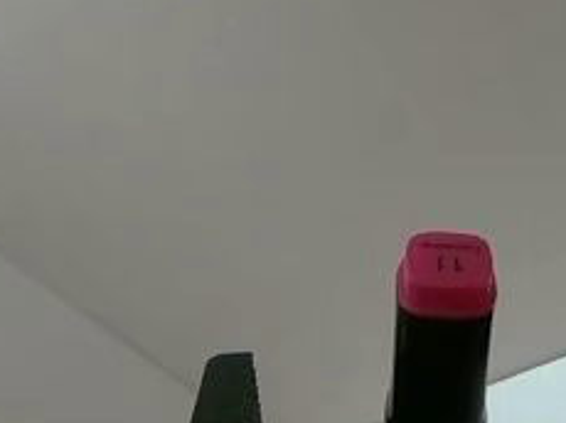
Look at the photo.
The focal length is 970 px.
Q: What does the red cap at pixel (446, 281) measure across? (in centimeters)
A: 1.4 cm
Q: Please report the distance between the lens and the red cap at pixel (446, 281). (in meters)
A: 0.143 m
